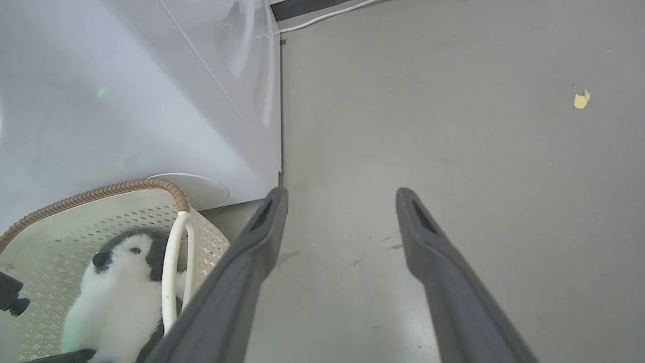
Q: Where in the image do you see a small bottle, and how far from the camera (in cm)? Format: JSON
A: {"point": null, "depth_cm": null}
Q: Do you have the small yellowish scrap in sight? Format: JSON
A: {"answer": true}
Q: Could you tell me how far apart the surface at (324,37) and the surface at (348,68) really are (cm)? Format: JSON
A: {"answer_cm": 13.1}
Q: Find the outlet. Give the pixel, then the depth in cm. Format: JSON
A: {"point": null, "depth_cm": null}
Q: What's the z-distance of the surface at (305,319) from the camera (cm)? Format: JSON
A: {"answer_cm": 35.5}
